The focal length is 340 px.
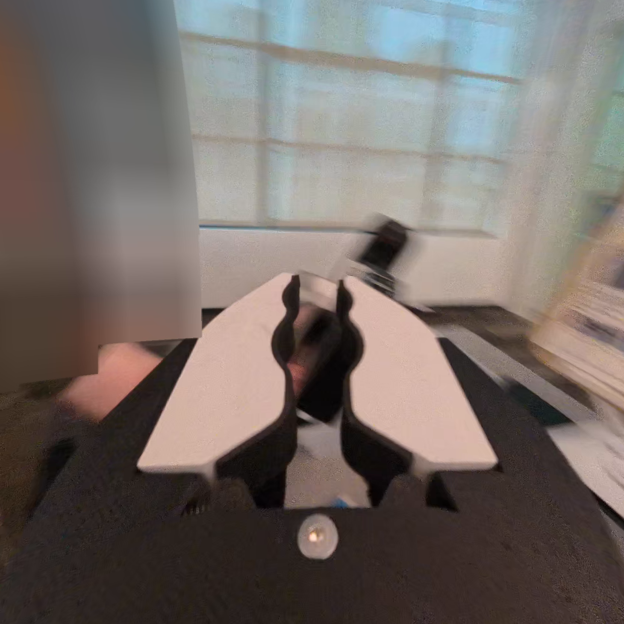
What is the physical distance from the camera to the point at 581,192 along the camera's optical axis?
9.761 feet

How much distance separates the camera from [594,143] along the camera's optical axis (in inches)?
112.38

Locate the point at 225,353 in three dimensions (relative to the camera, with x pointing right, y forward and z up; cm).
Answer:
(-2.2, 9.1, -1.1)

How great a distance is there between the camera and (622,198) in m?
2.954

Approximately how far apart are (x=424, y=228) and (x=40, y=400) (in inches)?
129.68

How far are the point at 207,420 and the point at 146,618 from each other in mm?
33

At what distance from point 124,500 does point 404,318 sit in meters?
0.078

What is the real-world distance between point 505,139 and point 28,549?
393.1 cm

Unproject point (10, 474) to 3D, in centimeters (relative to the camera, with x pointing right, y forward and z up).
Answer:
(-28.5, 34.5, -15.3)

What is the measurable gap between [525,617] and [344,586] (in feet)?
0.074

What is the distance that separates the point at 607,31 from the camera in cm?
249.2

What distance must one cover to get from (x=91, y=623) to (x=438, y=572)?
44mm

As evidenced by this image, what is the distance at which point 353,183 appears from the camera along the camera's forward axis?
117.76 inches

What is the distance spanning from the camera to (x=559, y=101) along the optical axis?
9.282 ft

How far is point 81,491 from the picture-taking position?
0.206 ft

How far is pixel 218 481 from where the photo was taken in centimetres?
6.4

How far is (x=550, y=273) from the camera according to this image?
3.252 metres

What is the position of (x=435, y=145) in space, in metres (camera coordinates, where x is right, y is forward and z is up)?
(1.121, 3.004, 1.511)
